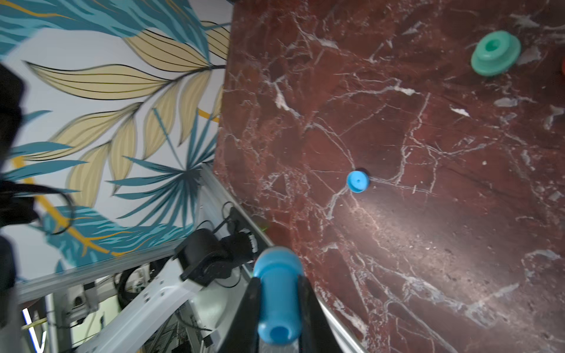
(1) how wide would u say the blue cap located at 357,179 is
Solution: 27 mm.
